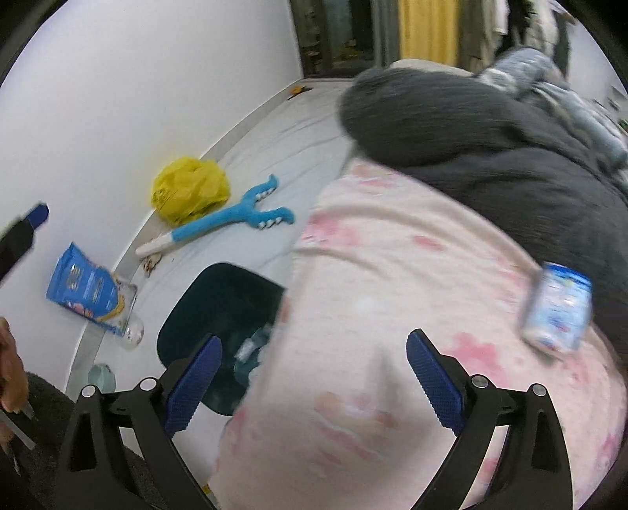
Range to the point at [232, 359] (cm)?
57.7 centimetres.
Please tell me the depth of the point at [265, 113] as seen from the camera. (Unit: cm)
143.3 centimetres.
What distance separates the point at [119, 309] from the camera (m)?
0.653 metres.
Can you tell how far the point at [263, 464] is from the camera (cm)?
11.7 centimetres.
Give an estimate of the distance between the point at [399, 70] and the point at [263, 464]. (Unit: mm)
353 millimetres.
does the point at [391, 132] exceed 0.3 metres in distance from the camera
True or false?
False.
